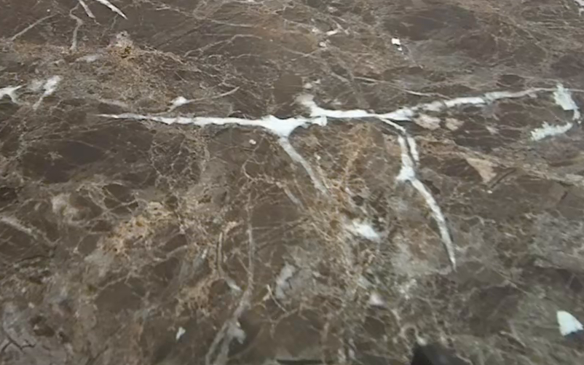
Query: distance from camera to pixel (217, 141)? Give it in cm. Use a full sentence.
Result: Pixel (217, 141) is at a depth of 26 cm.
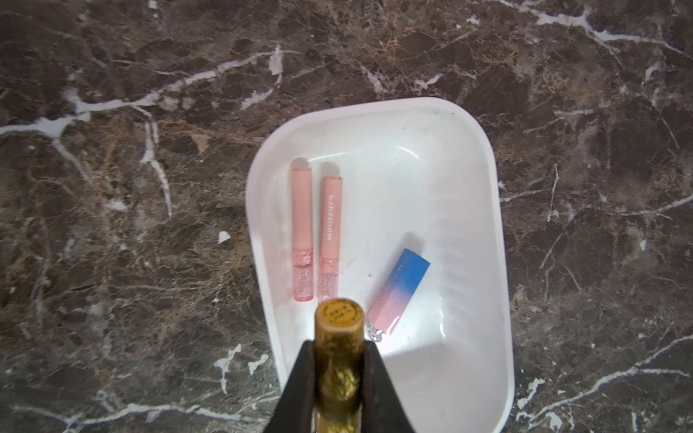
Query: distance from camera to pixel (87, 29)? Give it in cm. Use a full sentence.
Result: Pixel (87, 29) is at a depth of 18 cm.
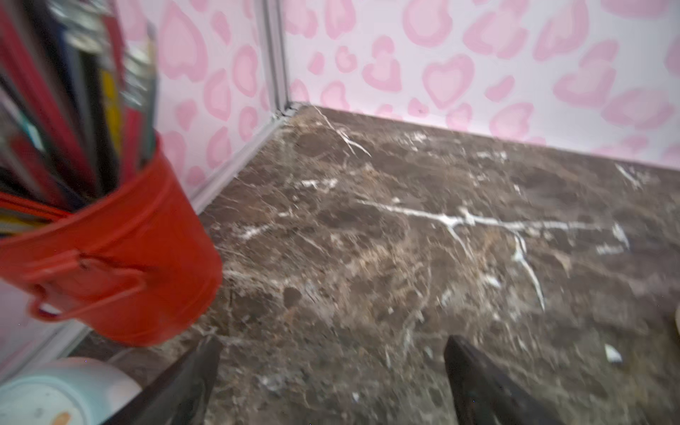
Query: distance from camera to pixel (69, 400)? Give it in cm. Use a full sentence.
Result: Pixel (69, 400) is at a depth of 12 cm.
